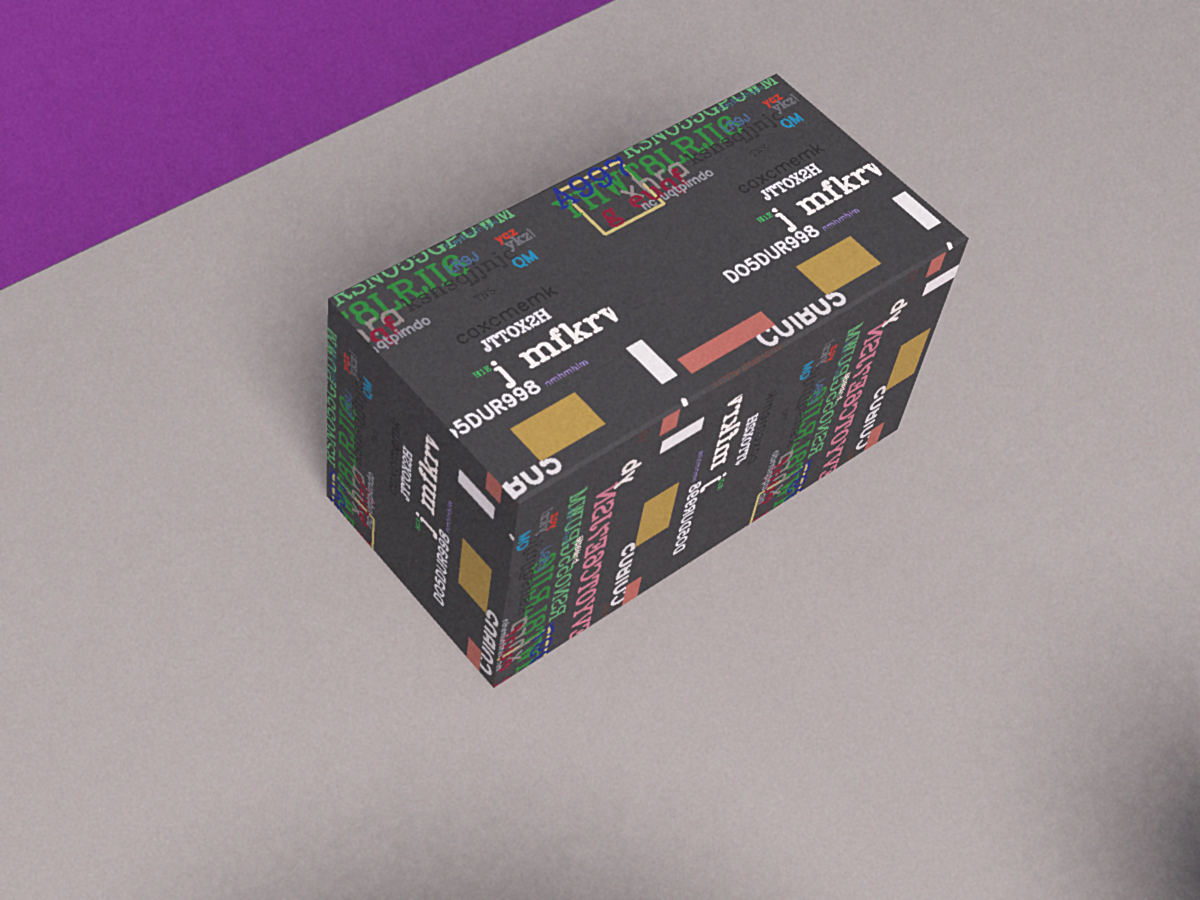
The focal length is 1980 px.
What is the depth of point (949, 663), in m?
0.457
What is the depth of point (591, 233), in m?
0.430
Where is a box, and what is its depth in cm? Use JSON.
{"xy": [629, 368], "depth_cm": 40.7}
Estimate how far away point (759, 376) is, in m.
0.419
